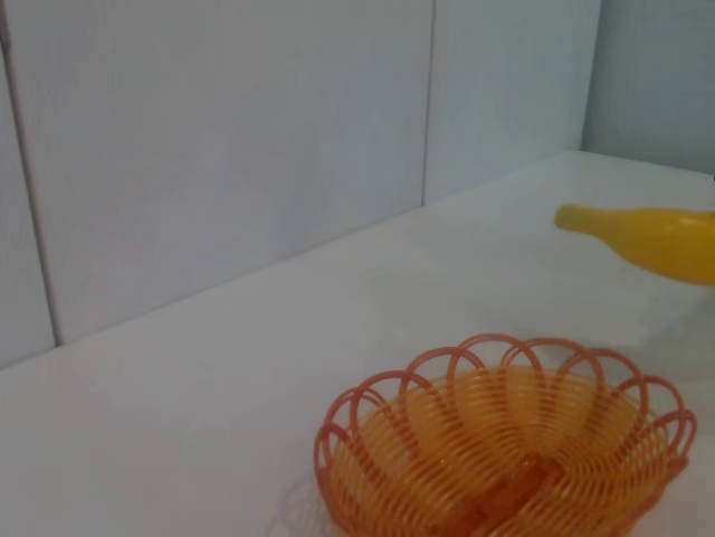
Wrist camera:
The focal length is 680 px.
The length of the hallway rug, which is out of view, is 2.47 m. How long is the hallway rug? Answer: The hallway rug is 2.47 m long.
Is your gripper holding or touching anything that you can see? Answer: I can't see my gripper clearly in this view, so I can't tell whether it is holding or touching anything.
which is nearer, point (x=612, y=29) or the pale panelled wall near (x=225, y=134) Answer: the pale panelled wall near (x=225, y=134)
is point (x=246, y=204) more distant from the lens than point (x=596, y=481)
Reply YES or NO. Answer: YES
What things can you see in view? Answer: I can see a woven basket, a yellow banana-like object, a white surface and pale wall panels.
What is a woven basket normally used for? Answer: Holding or carrying small items
